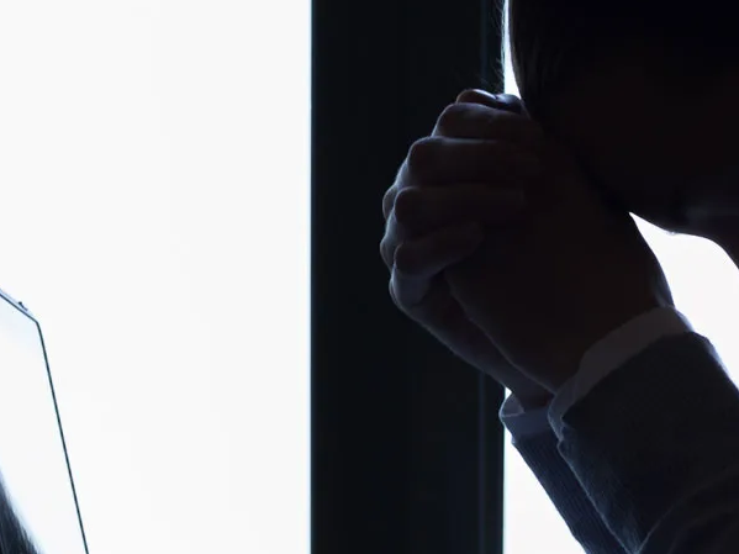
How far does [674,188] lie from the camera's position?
922 mm

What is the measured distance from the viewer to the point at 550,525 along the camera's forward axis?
5.80ft

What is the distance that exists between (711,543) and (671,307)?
0.13 metres

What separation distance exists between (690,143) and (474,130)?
0.34ft

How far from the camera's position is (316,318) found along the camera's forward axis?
179cm

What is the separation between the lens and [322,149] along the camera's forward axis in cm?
180

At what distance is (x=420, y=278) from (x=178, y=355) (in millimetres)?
897

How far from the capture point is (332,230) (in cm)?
179

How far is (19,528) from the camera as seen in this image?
79 cm

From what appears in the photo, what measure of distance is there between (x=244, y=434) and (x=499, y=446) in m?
0.22

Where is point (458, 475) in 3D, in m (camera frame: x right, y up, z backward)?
(0.08, -0.17, -1.74)

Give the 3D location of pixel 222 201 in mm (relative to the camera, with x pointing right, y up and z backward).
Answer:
(-126, 65, -1825)

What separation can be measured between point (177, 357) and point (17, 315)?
792 mm

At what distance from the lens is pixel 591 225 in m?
0.87

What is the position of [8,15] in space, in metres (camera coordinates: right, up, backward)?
(-0.31, 0.23, -1.85)

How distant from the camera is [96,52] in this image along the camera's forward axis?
1851 mm

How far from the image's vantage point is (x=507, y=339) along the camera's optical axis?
0.87 metres
